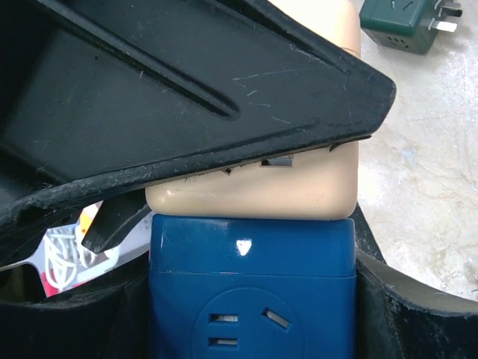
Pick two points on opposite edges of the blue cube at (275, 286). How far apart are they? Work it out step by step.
Physical size ≈ 5.7 cm
Edge pixels: (150, 286), (355, 286)
Size in the image = 355 - 150 = 205 px
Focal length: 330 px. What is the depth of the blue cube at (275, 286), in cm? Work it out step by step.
Depth = focal length * physical size / size in the image = 330 * 5.7 / 205 = 9.2 cm
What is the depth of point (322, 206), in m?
0.082
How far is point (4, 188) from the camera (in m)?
0.065
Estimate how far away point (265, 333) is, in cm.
8.8
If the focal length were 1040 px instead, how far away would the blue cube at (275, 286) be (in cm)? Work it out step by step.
Depth = focal length * physical size / size in the image = 1040 * 5.7 / 205 = 28.9 cm
